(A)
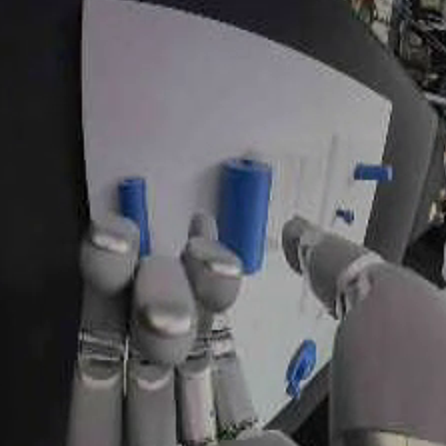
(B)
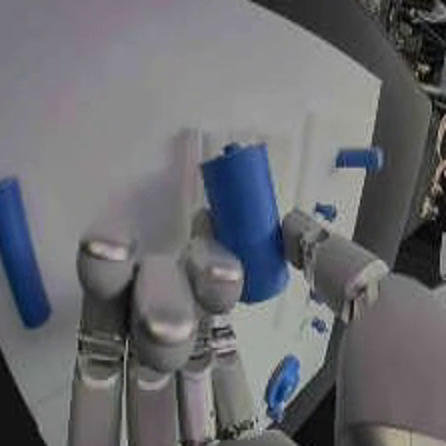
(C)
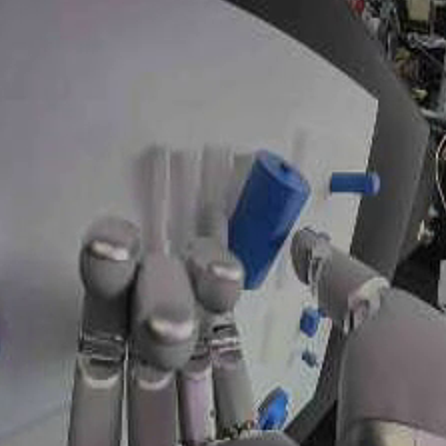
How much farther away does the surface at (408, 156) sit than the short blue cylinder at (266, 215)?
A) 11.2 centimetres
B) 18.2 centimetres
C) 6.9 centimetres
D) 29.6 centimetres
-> D) 29.6 centimetres
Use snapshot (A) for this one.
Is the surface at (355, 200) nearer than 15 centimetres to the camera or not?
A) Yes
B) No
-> B) No
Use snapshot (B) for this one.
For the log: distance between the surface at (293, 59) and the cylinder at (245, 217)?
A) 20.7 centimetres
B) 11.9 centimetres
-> B) 11.9 centimetres
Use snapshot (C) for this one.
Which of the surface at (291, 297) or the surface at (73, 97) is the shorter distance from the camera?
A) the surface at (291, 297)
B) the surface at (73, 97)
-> B) the surface at (73, 97)
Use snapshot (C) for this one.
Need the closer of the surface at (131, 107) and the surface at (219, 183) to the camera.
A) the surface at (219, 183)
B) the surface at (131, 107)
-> B) the surface at (131, 107)
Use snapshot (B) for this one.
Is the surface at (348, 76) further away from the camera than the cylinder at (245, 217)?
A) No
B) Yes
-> B) Yes
